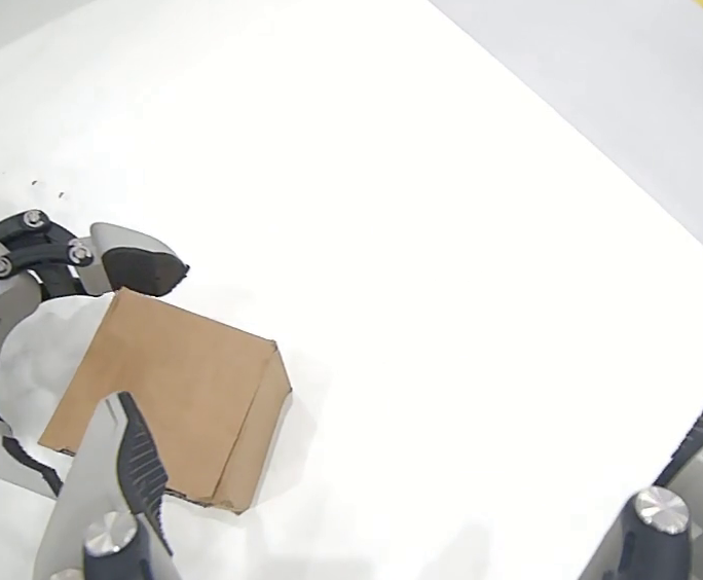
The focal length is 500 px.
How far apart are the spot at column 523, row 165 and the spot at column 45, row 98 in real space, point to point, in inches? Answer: Around 14.5 in.
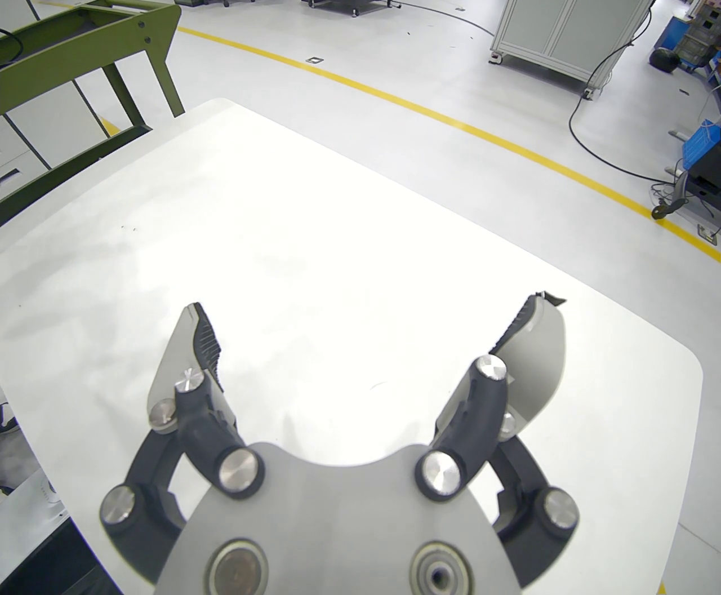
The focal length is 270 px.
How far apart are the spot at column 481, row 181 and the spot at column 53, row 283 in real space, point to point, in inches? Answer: Around 66.5 in.
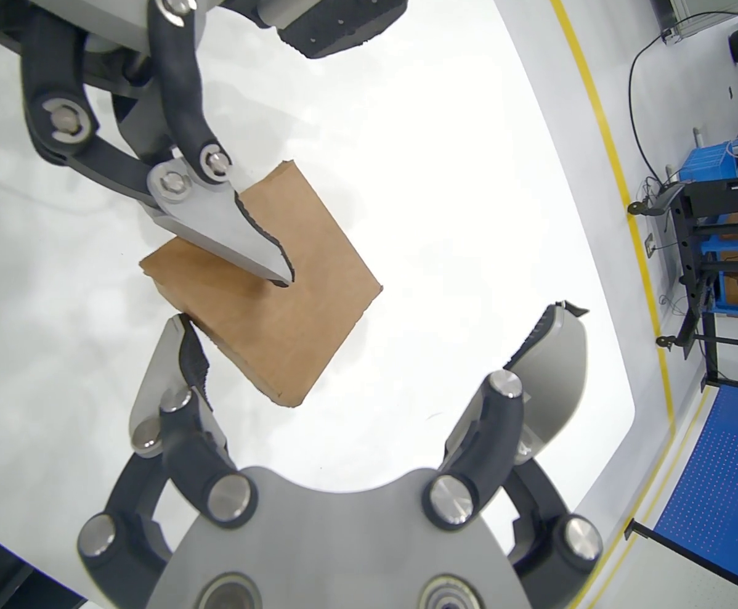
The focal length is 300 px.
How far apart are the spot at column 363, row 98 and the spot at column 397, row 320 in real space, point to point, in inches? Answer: Around 7.4 in.
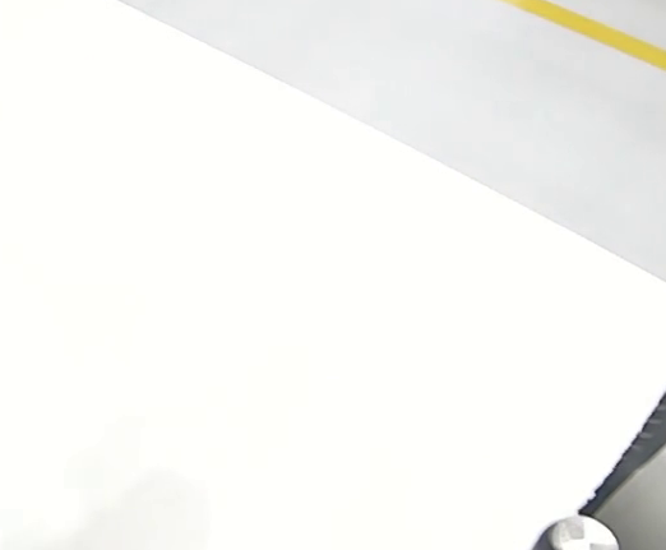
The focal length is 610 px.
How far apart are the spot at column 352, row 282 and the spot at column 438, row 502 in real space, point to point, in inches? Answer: Around 5.9 in.
